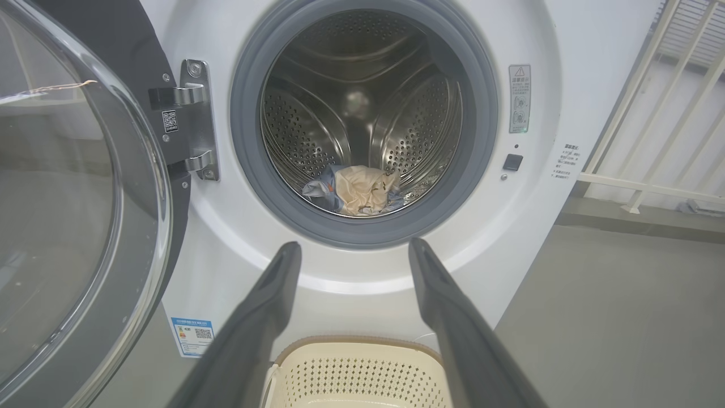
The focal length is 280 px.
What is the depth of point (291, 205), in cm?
37.4
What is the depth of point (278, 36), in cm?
27.3
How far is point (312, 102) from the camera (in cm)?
59.1
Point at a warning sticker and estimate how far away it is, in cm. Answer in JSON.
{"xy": [519, 97], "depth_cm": 31.8}
